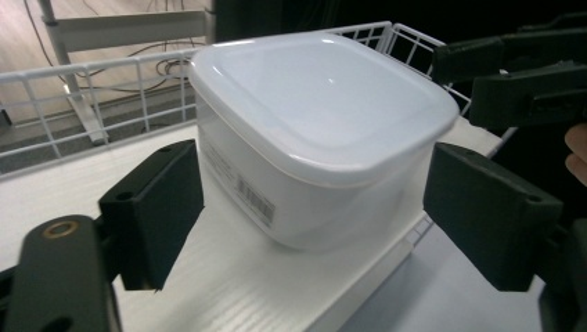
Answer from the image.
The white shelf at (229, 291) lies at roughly 13.2 centimetres from the camera.
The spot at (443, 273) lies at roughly 40.0 centimetres from the camera.
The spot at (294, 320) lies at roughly 12.8 centimetres from the camera.
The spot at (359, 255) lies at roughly 15.7 centimetres from the camera.
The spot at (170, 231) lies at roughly 8.8 centimetres from the camera.
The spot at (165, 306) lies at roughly 12.3 centimetres from the camera.
